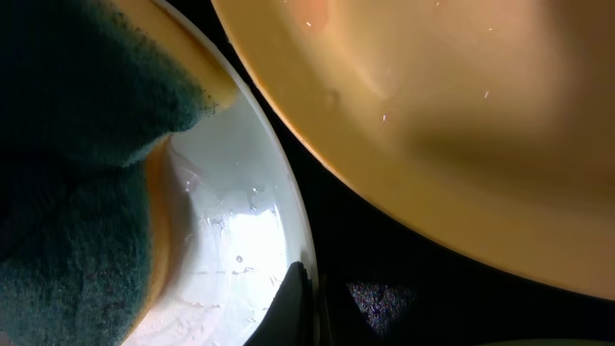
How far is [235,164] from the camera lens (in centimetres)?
9.8

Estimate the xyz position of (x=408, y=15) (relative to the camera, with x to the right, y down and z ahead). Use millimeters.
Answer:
(26, -39, 77)

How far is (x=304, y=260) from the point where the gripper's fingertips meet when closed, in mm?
8

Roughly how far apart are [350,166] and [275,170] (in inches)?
0.98

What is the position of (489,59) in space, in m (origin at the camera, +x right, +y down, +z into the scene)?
(0.044, -0.027, 0.073)

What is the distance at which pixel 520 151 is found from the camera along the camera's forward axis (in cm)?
7.7

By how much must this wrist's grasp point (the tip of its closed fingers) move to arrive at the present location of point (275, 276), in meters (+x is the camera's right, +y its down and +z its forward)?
(-0.009, -0.001, 0.007)

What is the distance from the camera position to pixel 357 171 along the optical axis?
0.080m

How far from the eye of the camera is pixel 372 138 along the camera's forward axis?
0.083 m

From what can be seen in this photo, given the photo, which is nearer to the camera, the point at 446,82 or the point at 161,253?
the point at 446,82

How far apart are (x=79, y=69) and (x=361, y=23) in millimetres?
68

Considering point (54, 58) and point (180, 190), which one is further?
point (180, 190)

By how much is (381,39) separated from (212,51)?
46mm

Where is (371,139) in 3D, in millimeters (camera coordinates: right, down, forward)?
(18, -9, 83)

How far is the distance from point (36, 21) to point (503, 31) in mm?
103

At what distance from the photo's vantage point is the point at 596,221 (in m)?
0.074

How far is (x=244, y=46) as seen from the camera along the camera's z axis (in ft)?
0.246

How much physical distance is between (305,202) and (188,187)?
0.040 metres

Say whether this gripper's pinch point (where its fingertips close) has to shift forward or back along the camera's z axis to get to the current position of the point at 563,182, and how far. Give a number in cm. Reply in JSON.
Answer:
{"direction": "back", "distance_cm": 1.9}

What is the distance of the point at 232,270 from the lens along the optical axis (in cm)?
10.6

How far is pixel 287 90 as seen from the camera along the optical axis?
79mm

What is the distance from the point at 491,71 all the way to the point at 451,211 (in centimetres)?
3.5

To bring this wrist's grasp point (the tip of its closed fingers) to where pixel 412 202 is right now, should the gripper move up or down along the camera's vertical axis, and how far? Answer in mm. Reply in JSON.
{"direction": "up", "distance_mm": 27}

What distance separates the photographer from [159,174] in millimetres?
101

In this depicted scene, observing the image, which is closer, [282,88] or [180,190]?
[282,88]
